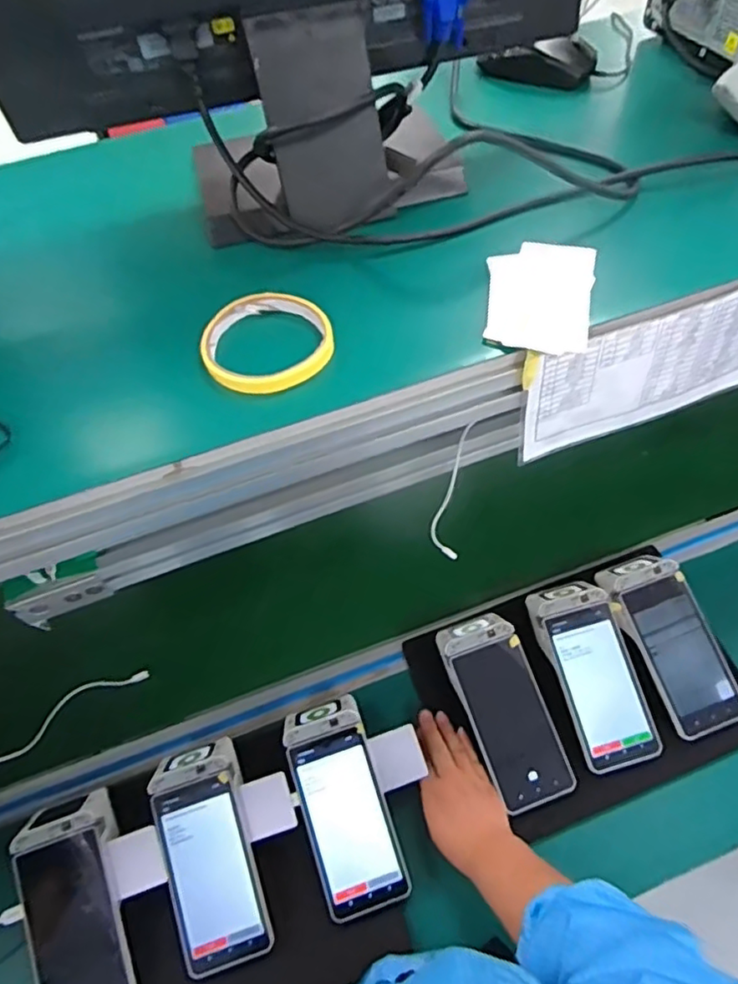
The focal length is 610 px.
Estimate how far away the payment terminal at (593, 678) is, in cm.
68.4
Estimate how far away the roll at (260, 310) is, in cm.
41.5
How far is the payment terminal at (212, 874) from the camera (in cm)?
60.7
